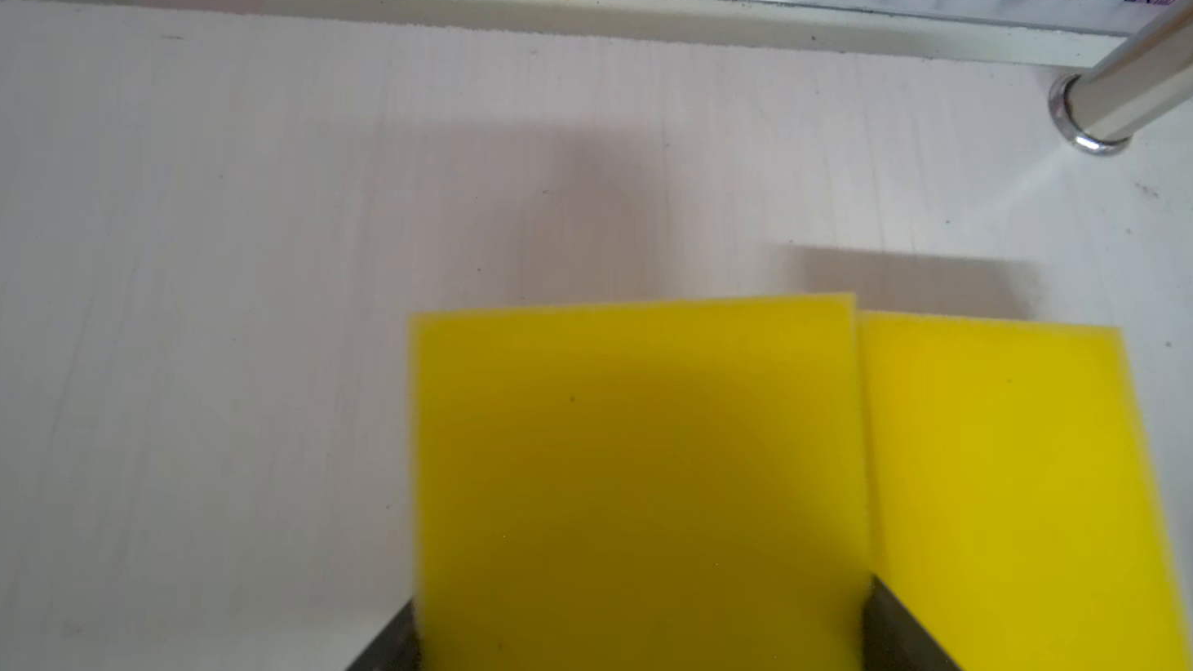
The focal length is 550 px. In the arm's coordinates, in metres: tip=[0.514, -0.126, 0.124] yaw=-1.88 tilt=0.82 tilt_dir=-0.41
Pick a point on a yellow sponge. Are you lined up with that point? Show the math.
Yellow sponge: pixel (636, 459)
Going straight down, the gripper lands at: (649, 615)
Gap right in the image ≈ -0.004 m
Gap up in the image ≈ 0.023 m
Image right, in the arm's axes = (cos(yaw), sin(yaw)) = (cos(-1.88), sin(-1.88)) = (-0.304, -0.953)
Image up, in the arm's axes = (-sin(yaw), cos(yaw)) = (0.953, -0.304)
Move = gap right × image right + gap up × image up = -0.004 × (-0.304, -0.953) + 0.023 × (0.953, -0.304) = (0.023, -0.003) m
New position = tip + move = (0.514, -0.126) + (0.023, -0.003) = (0.537, -0.129) m
Length of the move = √(0.023² + (-0.003)²) = 0.023 m
Lined up (within 0.02 m)? 0.023 ≥ 0.02, so no
